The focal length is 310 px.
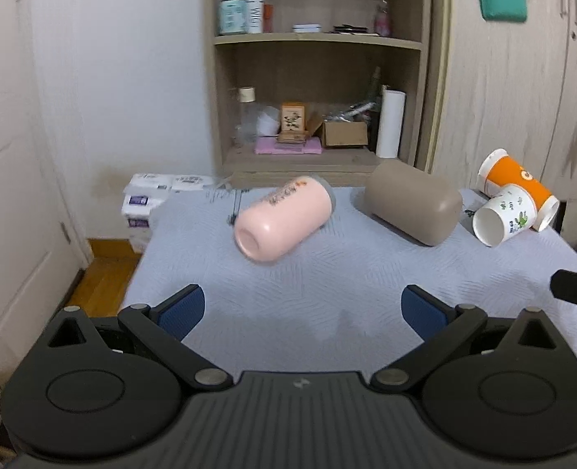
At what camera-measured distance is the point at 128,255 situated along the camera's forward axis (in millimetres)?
1370

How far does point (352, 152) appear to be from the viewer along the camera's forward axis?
79.1 cm

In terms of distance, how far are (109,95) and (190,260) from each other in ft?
3.213

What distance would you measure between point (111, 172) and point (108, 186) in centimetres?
7.1

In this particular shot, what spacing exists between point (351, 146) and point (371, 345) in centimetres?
67.5

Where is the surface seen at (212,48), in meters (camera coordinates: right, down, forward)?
(-0.167, -0.395, 0.561)

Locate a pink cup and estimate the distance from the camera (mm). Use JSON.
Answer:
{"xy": [283, 223], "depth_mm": 297}

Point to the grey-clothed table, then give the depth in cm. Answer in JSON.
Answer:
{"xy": [337, 291], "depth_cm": 28.5}

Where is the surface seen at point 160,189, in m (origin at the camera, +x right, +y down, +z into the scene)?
(-0.387, -0.132, 0.868)

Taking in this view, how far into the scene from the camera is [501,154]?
397 millimetres

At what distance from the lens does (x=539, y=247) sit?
0.325 meters

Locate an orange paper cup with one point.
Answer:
(517,182)

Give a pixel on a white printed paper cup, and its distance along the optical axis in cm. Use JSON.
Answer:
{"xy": [504, 221], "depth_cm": 30.2}

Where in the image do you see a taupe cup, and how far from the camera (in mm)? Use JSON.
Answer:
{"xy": [414, 206], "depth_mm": 318}

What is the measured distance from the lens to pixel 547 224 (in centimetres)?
35.9

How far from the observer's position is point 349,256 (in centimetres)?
32.6

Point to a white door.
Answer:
[3, 167]

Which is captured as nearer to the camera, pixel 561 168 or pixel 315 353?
pixel 315 353

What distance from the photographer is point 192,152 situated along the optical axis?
1.067 meters

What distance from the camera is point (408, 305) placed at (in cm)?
13.2

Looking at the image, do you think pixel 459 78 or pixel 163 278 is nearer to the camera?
pixel 163 278

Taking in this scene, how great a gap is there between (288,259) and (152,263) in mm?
149

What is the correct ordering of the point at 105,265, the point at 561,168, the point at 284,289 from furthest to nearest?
the point at 105,265 → the point at 561,168 → the point at 284,289
